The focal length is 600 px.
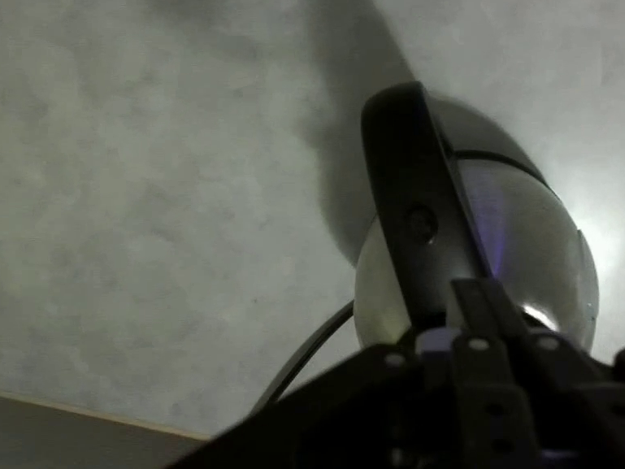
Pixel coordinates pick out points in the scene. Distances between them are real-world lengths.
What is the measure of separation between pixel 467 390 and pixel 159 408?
54.2 cm

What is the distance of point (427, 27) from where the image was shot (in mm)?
444

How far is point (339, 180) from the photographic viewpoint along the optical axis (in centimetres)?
49.2

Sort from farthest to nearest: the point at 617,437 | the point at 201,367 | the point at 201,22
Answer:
the point at 201,367 → the point at 201,22 → the point at 617,437

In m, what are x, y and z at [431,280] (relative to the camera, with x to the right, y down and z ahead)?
(0.053, 0.020, 0.260)

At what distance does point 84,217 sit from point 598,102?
1.445ft

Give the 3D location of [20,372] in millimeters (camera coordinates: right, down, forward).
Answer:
(-286, 137, 619)

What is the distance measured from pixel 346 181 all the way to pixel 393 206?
0.751ft

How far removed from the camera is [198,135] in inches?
20.06

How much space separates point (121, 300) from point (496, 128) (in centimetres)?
36.7

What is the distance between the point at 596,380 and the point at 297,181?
40.7 cm

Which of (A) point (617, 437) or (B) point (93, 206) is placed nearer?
(A) point (617, 437)

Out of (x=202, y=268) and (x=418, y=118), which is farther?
(x=202, y=268)

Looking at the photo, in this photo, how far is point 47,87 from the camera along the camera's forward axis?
53.0 centimetres

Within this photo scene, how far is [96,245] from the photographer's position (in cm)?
56.0

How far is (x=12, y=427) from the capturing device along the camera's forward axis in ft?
2.170

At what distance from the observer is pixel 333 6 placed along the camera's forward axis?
1.497ft

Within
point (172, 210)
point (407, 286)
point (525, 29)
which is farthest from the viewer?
point (172, 210)

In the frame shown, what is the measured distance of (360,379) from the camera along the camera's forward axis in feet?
0.368

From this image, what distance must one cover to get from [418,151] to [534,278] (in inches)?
3.51

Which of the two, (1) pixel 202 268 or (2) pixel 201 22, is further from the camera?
(1) pixel 202 268

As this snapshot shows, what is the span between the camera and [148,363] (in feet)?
1.912

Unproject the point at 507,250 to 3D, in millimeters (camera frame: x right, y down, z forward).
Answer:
(99, 8, 296)
